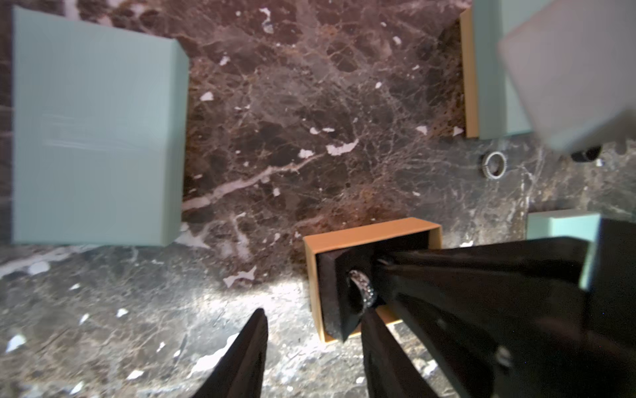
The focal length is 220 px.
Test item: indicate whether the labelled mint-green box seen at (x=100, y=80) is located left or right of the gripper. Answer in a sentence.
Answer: The labelled mint-green box seen at (x=100, y=80) lies to the gripper's left.
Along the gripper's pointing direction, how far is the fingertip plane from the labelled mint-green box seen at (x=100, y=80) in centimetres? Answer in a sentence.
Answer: The approach-axis offset between the TCP and the labelled mint-green box seen at (x=100, y=80) is 3.1 cm.
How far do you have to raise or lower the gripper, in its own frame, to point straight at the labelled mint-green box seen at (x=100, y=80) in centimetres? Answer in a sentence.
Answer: The gripper-frame vertical offset from the gripper line to the labelled mint-green box seen at (x=100, y=80) comes out to 8.5 cm up.
